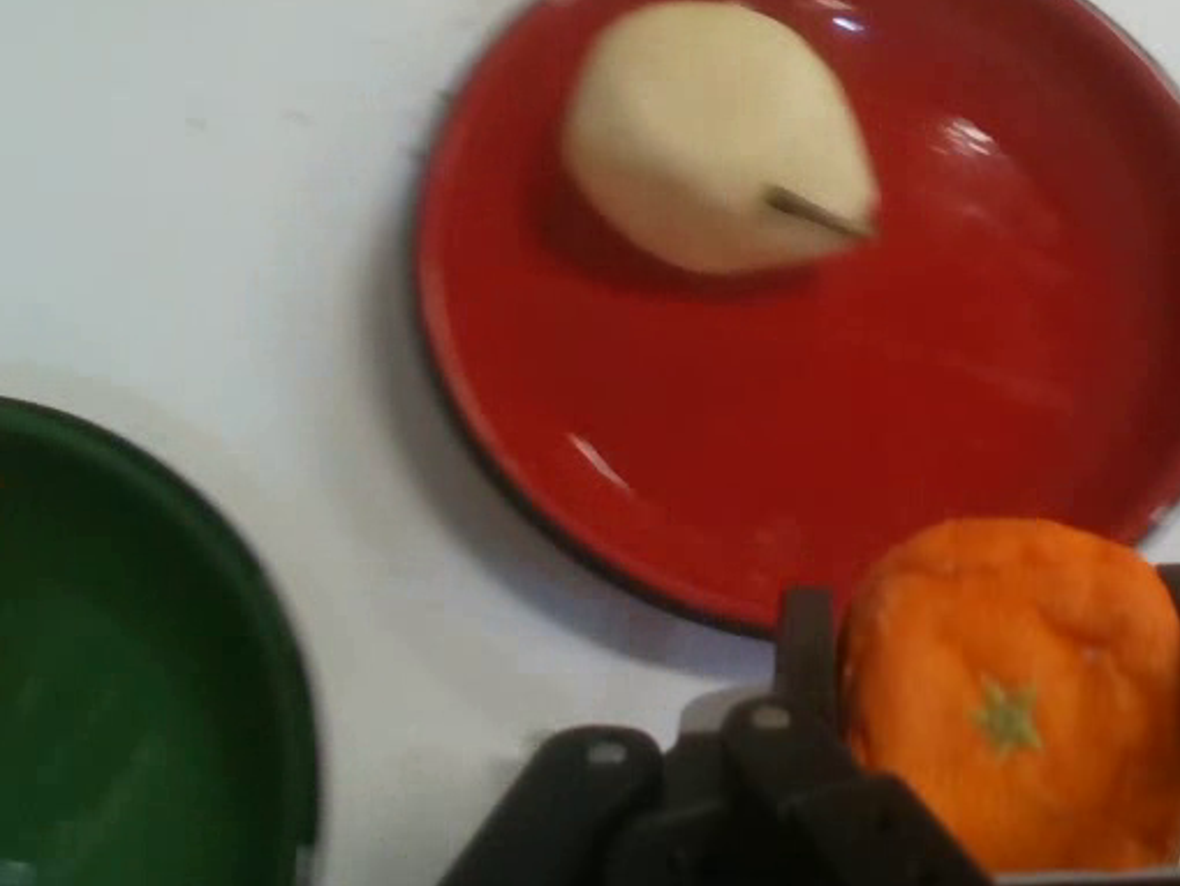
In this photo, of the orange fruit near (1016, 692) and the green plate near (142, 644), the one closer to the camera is the orange fruit.
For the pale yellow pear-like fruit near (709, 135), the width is 0.083 m.
